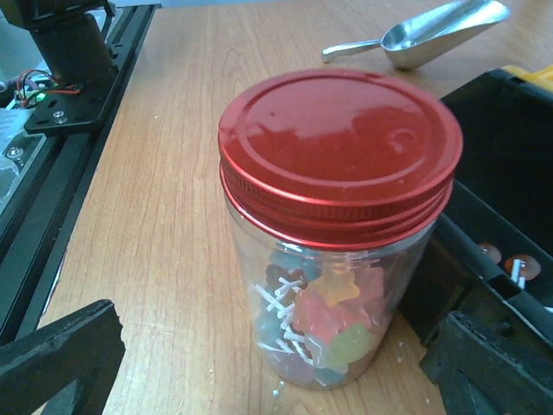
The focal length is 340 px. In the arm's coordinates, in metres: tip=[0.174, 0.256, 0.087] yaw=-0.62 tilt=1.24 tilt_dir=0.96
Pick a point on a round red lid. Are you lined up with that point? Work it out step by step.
Round red lid: pixel (339, 157)
Spot straight below the gripper: (285, 407)
Gap right in the image ≈ 0.014 m
Gap up in the image ≈ 0.021 m
Image right, in the arm's axes = (cos(yaw), sin(yaw)) = (cos(-0.62), sin(-0.62)) = (0.814, -0.581)
Image up, in the arm's axes = (-sin(yaw), cos(yaw)) = (0.581, 0.814)
Move = gap right × image right + gap up × image up = 0.014 × (0.814, -0.581) + 0.021 × (0.581, 0.814) = (0.024, 0.009) m
Goal = tip + move = (0.174, 0.256) + (0.024, 0.009) = (0.198, 0.265) m
Length of the move = √(0.024² + 0.009²) = 0.026 m
Lined up (within 0.02 m)? 0.026 ≥ 0.02, so no
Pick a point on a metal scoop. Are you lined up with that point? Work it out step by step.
Metal scoop: pixel (430, 34)
Spot straight below the gripper: (285, 407)
Gap right in the image ≈ 0.152 m
Gap up in the image ≈ 0.331 m
Image right, in the arm's axes = (cos(yaw), sin(yaw)) = (cos(-0.62), sin(-0.62)) = (0.814, -0.581)
Image up, in the arm's axes = (-sin(yaw), cos(yaw)) = (0.581, 0.814)
Move = gap right × image right + gap up × image up = 0.152 × (0.814, -0.581) + 0.331 × (0.581, 0.814) = (0.316, 0.181) m
Goal = tip + move = (0.174, 0.256) + (0.316, 0.181) = (0.490, 0.437) m
Length of the move = √(0.316² + 0.181²) = 0.364 m
Lined up (within 0.02 m)? 0.364 ≥ 0.02, so no
